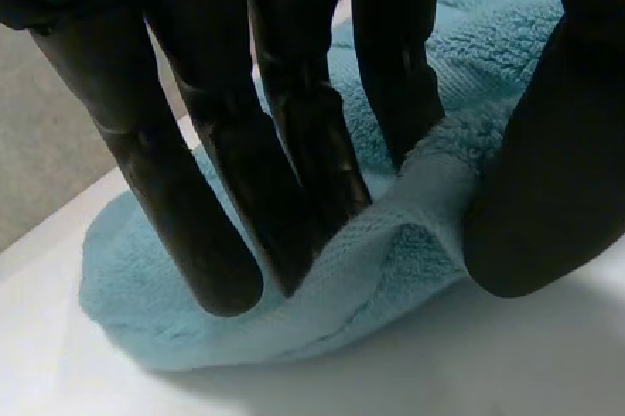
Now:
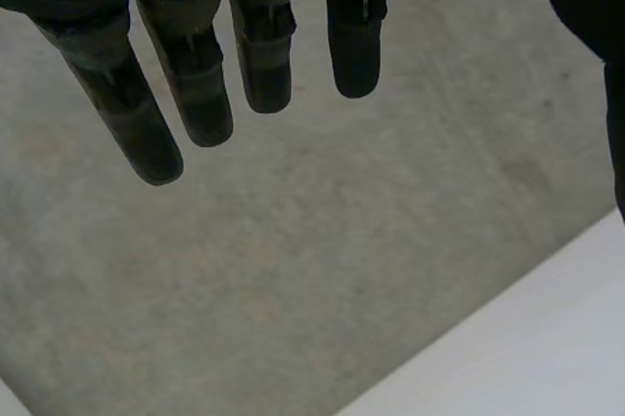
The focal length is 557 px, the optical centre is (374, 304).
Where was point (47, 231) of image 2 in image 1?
out of view
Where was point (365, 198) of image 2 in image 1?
out of view
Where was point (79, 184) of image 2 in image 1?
out of view
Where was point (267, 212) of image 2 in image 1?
out of view
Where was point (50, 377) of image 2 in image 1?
out of view
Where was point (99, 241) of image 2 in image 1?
out of view
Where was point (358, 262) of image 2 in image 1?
out of view
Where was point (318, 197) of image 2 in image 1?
out of view
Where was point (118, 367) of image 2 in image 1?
out of view
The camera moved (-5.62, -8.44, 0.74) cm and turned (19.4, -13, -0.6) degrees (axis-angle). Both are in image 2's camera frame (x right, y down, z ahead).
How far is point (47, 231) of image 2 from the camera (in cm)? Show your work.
Match in image 1: out of view, so can't triangulate
Estimated depth ≈ 56.8 cm
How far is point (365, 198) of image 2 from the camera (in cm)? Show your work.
Match in image 1: out of view, so can't triangulate
Estimated depth ≈ 62.3 cm
